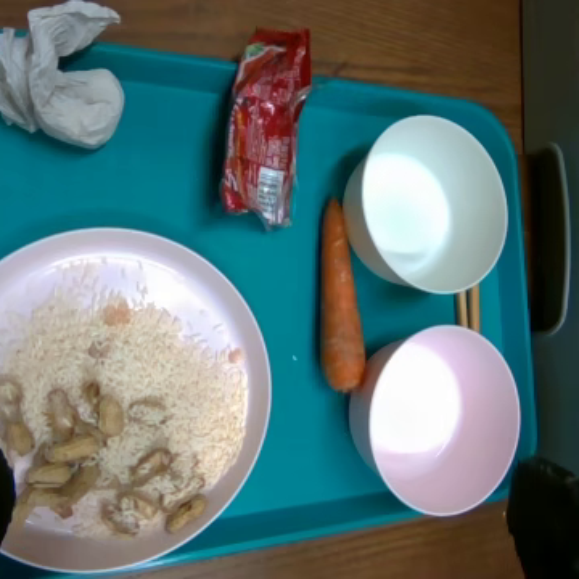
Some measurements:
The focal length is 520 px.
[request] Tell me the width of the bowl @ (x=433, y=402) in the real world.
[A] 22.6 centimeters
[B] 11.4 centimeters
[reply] [B]
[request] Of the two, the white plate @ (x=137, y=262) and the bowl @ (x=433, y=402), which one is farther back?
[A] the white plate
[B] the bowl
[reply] [B]
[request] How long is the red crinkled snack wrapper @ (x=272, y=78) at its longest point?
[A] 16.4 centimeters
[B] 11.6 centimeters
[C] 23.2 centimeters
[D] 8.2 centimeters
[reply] [B]
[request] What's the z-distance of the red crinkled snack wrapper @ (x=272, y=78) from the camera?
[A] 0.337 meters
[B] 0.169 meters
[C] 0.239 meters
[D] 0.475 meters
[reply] [A]
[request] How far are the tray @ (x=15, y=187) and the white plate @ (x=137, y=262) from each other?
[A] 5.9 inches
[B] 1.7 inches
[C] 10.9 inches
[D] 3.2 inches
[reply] [D]
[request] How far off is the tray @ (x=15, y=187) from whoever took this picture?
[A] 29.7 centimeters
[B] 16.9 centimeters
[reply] [A]
